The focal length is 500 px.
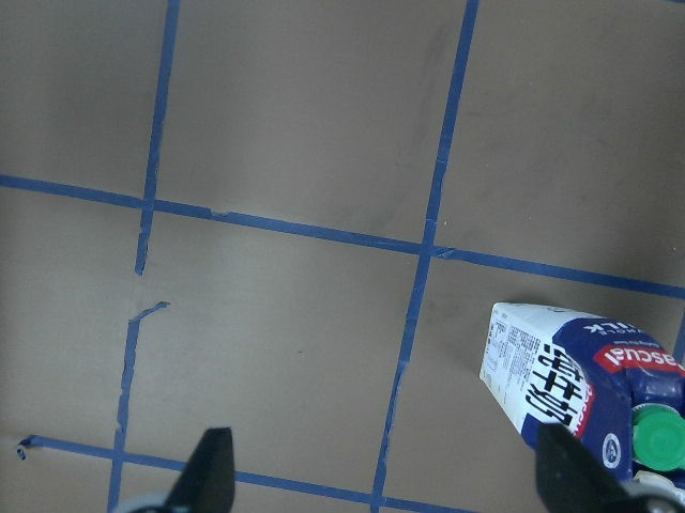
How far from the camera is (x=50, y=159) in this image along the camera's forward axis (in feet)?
1.42

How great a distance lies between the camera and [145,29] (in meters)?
0.42

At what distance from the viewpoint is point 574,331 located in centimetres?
31.8

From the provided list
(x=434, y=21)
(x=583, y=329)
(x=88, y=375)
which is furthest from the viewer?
(x=88, y=375)

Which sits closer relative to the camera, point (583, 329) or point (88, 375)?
point (583, 329)

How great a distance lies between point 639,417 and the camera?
0.835 ft

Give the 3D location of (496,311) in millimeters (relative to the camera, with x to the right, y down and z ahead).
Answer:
(131, 48, 431)

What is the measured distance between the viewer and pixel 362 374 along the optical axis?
450mm

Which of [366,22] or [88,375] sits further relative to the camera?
[88,375]

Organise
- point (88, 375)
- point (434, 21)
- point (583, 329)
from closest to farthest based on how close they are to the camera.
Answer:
point (583, 329) < point (434, 21) < point (88, 375)

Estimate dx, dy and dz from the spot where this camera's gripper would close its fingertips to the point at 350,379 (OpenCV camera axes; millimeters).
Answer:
(-7, 54, 291)

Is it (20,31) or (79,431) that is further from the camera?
(79,431)

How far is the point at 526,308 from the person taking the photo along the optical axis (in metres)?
0.41

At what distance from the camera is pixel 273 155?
0.43 meters

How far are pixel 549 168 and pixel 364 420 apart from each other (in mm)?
276

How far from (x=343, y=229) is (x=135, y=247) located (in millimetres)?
185

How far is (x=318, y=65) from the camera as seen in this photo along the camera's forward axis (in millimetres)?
416

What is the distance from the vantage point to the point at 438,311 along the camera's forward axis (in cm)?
44.1

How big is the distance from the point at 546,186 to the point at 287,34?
0.25 m

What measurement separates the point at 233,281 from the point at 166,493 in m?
0.22

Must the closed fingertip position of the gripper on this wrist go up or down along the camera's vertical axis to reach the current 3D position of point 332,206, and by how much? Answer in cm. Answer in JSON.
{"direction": "up", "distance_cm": 10.1}

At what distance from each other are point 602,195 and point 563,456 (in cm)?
35.4

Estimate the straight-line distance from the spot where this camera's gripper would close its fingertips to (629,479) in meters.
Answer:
0.17

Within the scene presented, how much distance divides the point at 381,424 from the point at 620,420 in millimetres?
237

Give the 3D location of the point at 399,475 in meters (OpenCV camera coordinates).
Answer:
(0.051, 0.203, 0.462)

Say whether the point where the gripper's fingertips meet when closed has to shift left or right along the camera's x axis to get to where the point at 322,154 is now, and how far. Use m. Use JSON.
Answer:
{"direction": "left", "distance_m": 0.031}

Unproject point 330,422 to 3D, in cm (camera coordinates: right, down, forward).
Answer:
(-1.3, 15.3, 45.7)
